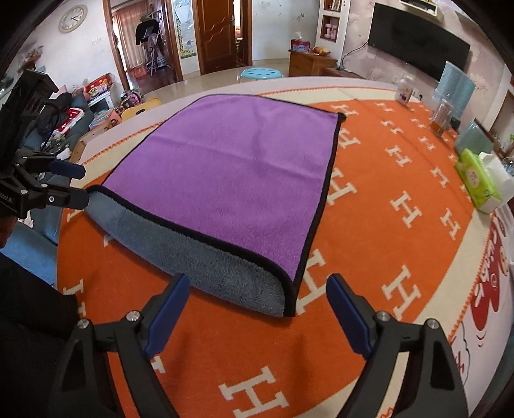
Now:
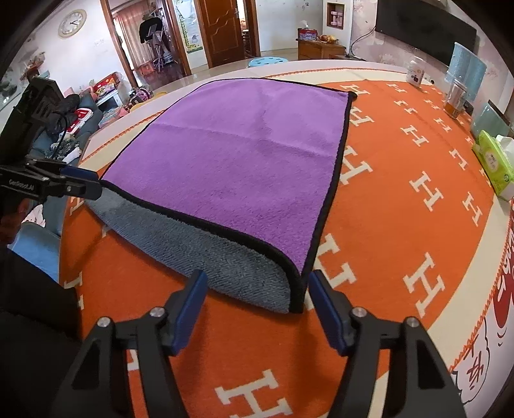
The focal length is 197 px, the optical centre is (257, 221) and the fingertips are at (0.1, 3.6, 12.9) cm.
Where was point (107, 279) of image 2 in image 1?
[112, 287]
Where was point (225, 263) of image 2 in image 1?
[228, 274]
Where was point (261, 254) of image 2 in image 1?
[259, 267]
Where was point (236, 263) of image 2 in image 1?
[238, 274]
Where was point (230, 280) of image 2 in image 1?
[232, 288]
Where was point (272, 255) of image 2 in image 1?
[269, 267]
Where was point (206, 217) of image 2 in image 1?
[209, 232]
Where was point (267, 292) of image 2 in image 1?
[265, 299]
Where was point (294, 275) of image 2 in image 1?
[288, 284]
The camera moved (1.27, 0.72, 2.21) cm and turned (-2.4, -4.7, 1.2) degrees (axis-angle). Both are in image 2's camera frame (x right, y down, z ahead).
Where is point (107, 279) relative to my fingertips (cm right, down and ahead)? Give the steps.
In image 1: (112, 287)
Lens distortion: too large to triangulate
Estimated depth: about 14.9 cm
Right of the camera: about -15.1 cm
Down from the camera: about 5.9 cm
From the fingertips = (right, down, depth) - fingertips = (-15.1, 5.9, 14.9) - (0.1, 3.6, 12.9) = (-15.2, 2.3, 2.0) cm
Is that point where the fingertips would close? no
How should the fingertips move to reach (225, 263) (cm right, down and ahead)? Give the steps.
In image 1: (228, 274)
Lens distortion: small
Without the rotation = (228, 274) rotated by (2.4, 4.7, -1.2) degrees = (246, 265)
Disparity in x = 246 - 225 = 21 px
Pixels from centre = 246 - 257 = -11 px
Depth = (focal length * move right - pixels from centre * move ahead) / disparity = (197 * 1.27 - (-11) * 2.21) / 21 = (250.19 - (-24.31)) / 21 = 274.5 / 21 = 13.1 cm
Right of the camera: about -2.2 cm
Down from the camera: about 2.9 cm
From the fingertips = (right, down, depth) - fingertips = (-2.2, 2.9, 13.1) - (0.1, 3.6, 12.9) = (-2.3, -0.7, 0.2) cm
Is that point where the fingertips would close? maybe
